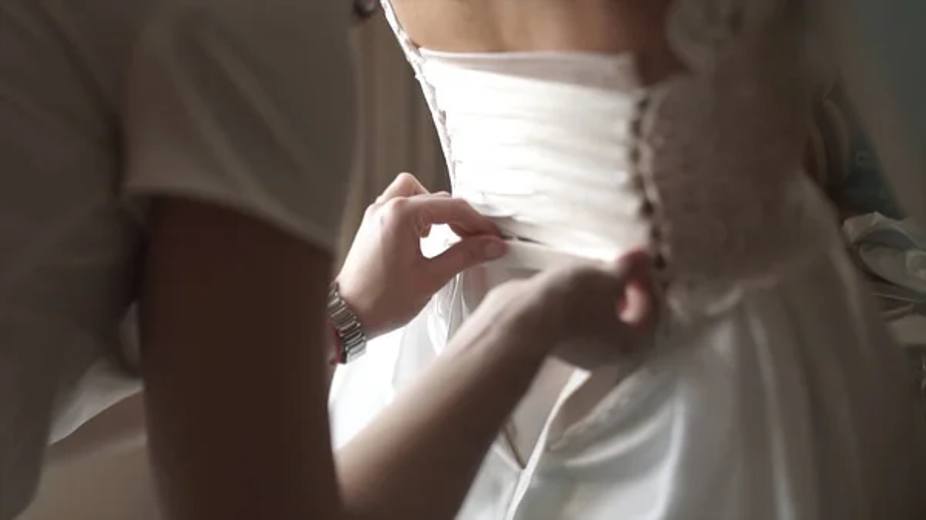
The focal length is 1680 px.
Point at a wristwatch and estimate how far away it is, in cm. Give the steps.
Location: (344, 327)
Edges: (332, 284), (354, 358)
Span in the image = sqrt((354 - 332)^2 + (358 - 284)^2) = 77 px
True span ≈ 5.8 cm
Depth = focal length * true span / span in the image = 1680 * 5.8 / 77 = 126.5 cm
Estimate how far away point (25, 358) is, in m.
0.86
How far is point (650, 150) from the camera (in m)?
1.11
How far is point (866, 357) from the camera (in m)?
1.18
